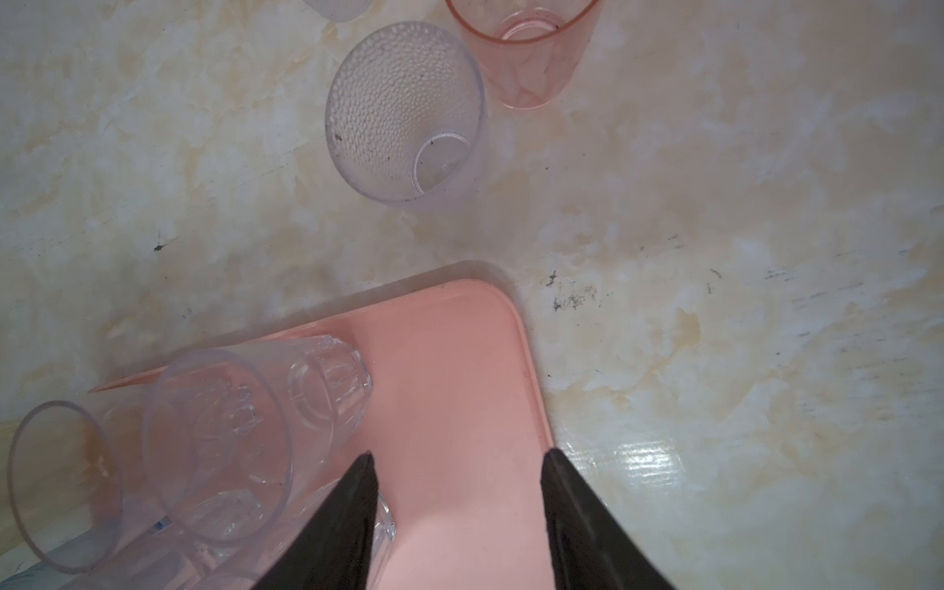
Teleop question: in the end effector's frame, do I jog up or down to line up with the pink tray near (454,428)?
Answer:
Down
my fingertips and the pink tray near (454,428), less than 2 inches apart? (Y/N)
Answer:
N
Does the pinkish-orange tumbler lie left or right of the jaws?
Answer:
Right
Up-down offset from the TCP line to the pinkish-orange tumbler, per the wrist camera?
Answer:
4.1 inches up
